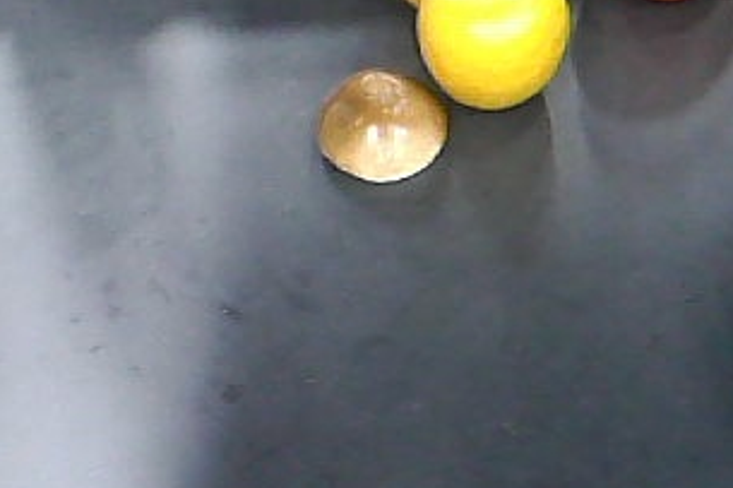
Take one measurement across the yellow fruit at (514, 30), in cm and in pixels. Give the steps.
Physical size ~ 7.7 cm
Edge pixels: (419, 30), (568, 30)
Size in the image = 568 - 419 = 149 px
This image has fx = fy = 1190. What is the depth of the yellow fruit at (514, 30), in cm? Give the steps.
Distance from the camera = focal length * physical size / size in the image = 1190 * 7.7 / 149 = 61.5 cm
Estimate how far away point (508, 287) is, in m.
0.583
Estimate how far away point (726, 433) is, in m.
0.526
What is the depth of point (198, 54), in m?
0.696
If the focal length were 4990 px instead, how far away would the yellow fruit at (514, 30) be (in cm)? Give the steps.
Distance from the camera = focal length * physical size / size in the image = 4990 * 7.7 / 149 = 257.9 cm
